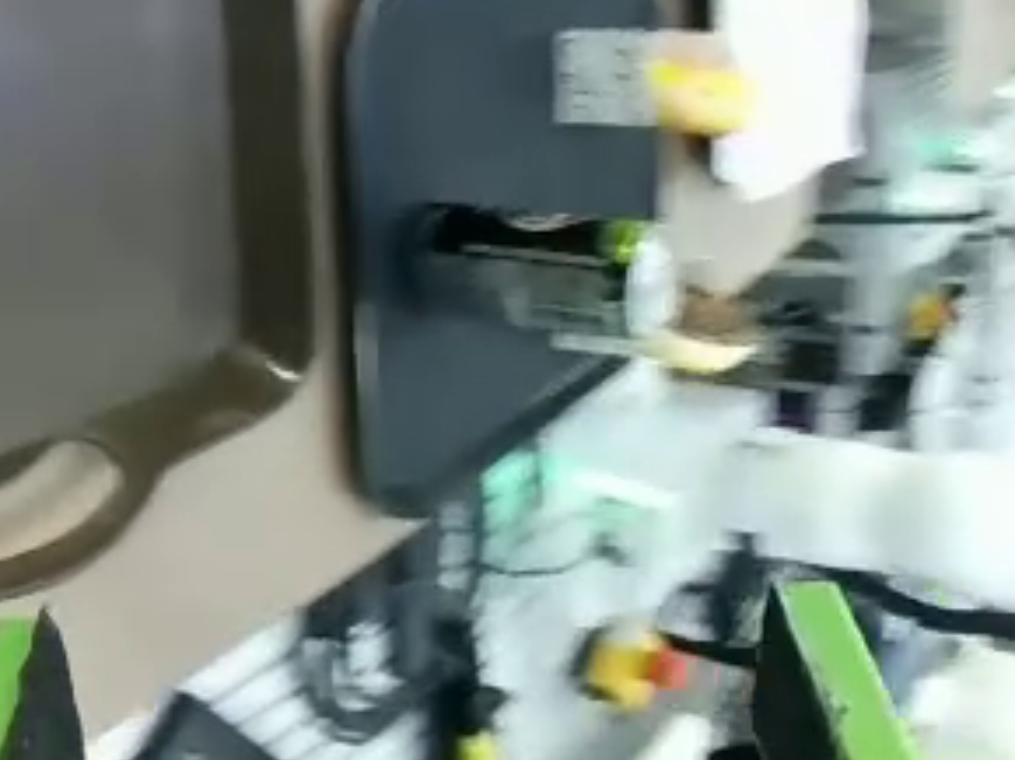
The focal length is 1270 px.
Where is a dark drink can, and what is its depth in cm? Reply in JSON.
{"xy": [558, 274], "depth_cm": 53.0}
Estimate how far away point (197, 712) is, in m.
0.706
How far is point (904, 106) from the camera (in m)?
2.457
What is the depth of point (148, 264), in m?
0.438
